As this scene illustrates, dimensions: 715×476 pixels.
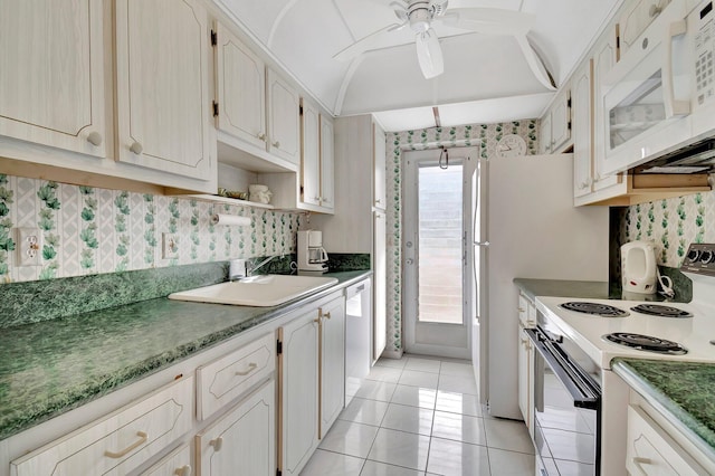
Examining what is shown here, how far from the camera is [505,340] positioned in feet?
6.96

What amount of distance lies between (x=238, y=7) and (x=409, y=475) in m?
2.50

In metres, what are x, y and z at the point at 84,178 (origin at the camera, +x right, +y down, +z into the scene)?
(-0.96, -0.21, 1.13)

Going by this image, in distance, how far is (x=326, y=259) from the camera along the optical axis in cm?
266

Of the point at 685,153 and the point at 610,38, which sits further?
the point at 610,38

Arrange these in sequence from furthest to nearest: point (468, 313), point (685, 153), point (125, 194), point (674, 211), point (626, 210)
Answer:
point (468, 313), point (626, 210), point (674, 211), point (125, 194), point (685, 153)

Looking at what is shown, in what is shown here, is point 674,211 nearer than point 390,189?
Yes

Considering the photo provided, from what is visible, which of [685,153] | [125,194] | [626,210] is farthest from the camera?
[626,210]

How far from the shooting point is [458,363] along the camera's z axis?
10.2 feet

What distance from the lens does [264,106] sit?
1822 mm

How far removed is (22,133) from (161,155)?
1.30ft

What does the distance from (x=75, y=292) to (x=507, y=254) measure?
7.32 ft

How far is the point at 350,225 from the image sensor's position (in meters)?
2.80

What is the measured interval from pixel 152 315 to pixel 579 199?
89.7 inches

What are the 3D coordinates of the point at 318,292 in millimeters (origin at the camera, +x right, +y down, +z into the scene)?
(-207, 291, 1719)

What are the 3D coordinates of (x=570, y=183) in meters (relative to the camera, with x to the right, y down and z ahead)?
(1.35, -0.34, 2.03)

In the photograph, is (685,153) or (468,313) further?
(468,313)

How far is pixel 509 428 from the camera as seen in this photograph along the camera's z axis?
2.03 metres

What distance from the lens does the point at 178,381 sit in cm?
86

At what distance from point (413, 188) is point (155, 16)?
256 centimetres

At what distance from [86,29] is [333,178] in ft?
6.53

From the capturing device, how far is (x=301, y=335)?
1.54 m

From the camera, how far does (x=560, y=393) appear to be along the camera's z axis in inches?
46.5
